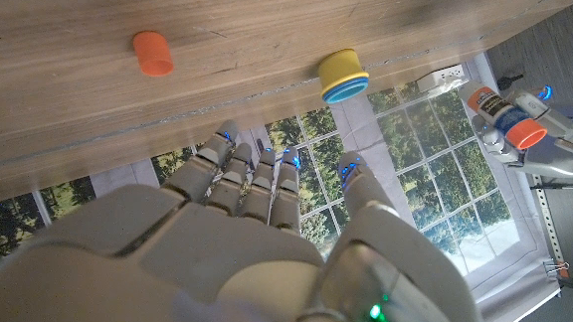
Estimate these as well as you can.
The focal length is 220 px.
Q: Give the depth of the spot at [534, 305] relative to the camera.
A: Somewhere near 80.0cm.
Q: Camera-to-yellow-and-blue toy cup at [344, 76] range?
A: 34.6cm.
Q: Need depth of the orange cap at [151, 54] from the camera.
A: 19.0cm or so.
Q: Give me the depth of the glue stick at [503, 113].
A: Maybe 25.3cm.
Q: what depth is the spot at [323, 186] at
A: That's 70.6cm.
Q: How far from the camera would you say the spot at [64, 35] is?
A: Roughly 17.0cm from the viewpoint.
